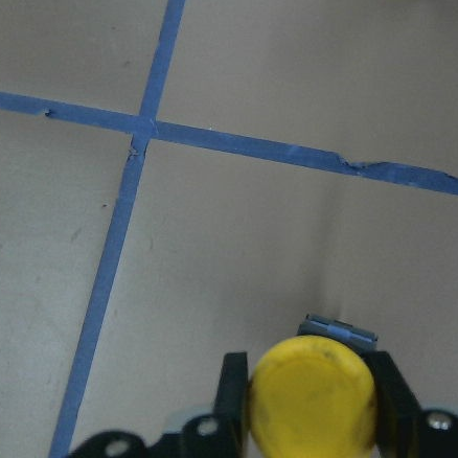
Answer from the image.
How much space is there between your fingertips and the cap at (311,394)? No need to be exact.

0.02 m

